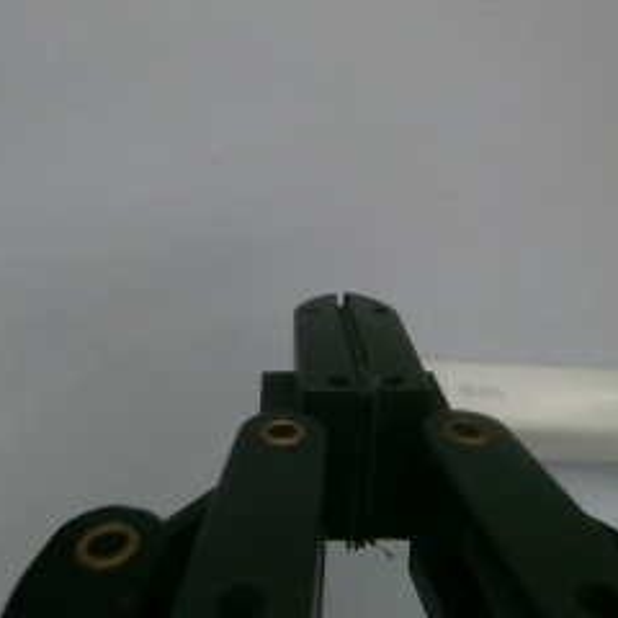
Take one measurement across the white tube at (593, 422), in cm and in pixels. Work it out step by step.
Physical size ≈ 2.3 cm
Endpoints: (592, 460), (595, 370)
Size in pixels = √((595 − 592)² + (460 − 370)²) = 90 px
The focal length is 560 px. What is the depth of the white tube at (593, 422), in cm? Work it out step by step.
Distance = focal length × physical size ÷ size in pixels = 560 × 2.3 ÷ 90 = 14.3 cm
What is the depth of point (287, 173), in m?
0.212
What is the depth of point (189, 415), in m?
0.149
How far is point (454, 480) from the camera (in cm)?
6.4
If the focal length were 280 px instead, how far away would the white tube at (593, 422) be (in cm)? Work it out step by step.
Distance = focal length × physical size ÷ size in pixels = 280 × 2.3 ÷ 90 = 7.2 cm
